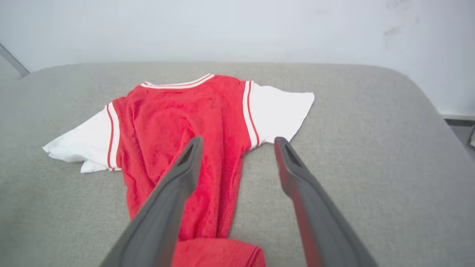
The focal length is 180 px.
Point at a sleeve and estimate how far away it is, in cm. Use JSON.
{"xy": [277, 108], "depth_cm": 32.7}
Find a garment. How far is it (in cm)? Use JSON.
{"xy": [131, 140], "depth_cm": 28.8}
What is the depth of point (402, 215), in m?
0.21
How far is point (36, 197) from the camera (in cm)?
26.1
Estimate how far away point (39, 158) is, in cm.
29.8
